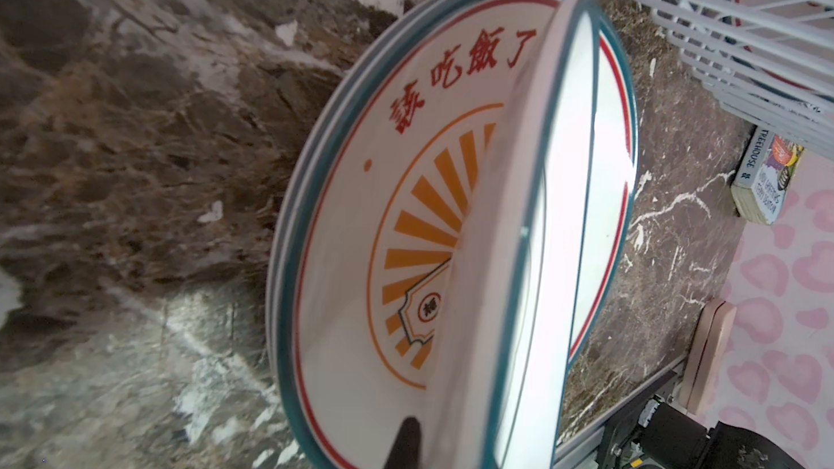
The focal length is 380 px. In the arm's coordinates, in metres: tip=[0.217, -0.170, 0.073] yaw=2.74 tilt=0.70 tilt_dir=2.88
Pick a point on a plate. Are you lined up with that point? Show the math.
Plate: pixel (391, 165)
Going straight down, the gripper lands at: (347, 345)
Error right in the picture ≈ 0.022 m
Error up in the picture ≈ 0.052 m
Picture right, in the arm's axes = (cos(yaw), sin(yaw)) = (cos(2.74), sin(2.74)) = (-0.920, 0.391)
Picture up, in the arm's axes = (-sin(yaw), cos(yaw)) = (-0.391, -0.920)
Move = error right × picture right + error up × picture up = 0.022 × (-0.920, 0.391) + 0.052 × (-0.391, -0.920) = (-0.041, -0.039) m
Goal = tip + move = (0.217, -0.170) + (-0.041, -0.039) = (0.176, -0.209) m
Distance to move = √((-0.041)² + (-0.039)²) = 0.057 m
Lined up (within 0.02 m)? 0.057 ≥ 0.02, so no
